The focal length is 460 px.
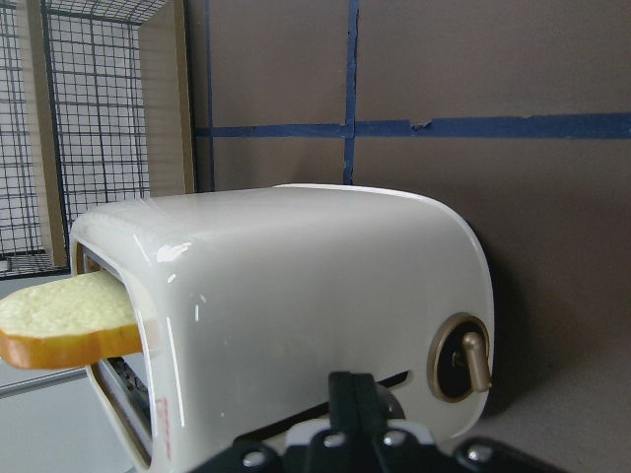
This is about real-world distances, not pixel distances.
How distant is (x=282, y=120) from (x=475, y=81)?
18.9cm

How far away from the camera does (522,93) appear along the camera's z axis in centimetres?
20.8

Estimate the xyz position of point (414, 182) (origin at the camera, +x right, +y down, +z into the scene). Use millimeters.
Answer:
(55, -30, 268)

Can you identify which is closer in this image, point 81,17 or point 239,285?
point 239,285

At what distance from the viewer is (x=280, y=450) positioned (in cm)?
15.3

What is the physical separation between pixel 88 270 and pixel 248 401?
6.35 inches

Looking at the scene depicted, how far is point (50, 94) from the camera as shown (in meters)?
0.458

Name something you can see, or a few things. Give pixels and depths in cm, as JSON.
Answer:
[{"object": "brown dial", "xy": [459, 359], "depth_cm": 19.9}]

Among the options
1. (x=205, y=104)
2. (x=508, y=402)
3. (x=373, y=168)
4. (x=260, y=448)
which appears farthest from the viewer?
(x=205, y=104)

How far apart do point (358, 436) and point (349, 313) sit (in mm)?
61

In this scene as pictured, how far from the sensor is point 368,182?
0.301 m

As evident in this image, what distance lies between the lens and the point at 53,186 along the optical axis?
46.6 centimetres

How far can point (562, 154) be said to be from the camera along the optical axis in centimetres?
19.7

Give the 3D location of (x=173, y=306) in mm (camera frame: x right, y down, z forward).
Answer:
(-49, 24, 151)

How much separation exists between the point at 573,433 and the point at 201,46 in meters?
0.480

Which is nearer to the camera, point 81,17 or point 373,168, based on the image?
point 373,168

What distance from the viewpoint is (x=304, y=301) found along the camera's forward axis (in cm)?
16.7

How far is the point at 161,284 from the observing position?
0.508 feet
